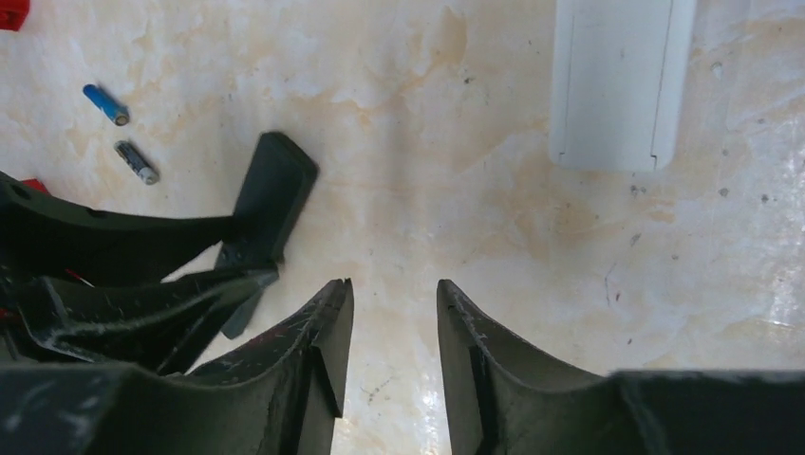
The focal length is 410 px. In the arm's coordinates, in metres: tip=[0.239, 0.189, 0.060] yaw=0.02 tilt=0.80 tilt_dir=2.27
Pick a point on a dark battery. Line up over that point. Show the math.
Dark battery: pixel (126, 151)
Where the gripper would land: (449, 252)
Gap right in the image ≈ -0.256 m
Gap up in the image ≈ 0.034 m
Image right, in the arm's axes = (cos(yaw), sin(yaw)) = (cos(0.02), sin(0.02)) = (1.000, 0.020)
Image up, in the arm's axes = (-sin(yaw), cos(yaw)) = (-0.020, 1.000)
Move = gap right × image right + gap up × image up = -0.256 × (1.000, 0.020) + 0.034 × (-0.020, 1.000) = (-0.257, 0.029) m
Target = tip + move = (0.239, 0.189) + (-0.257, 0.029) = (-0.018, 0.218) m
Length of the move = √((-0.257)² + 0.029²) = 0.259 m
Lined up already (within 0.02 m)? 0.259 ≥ 0.02, so no
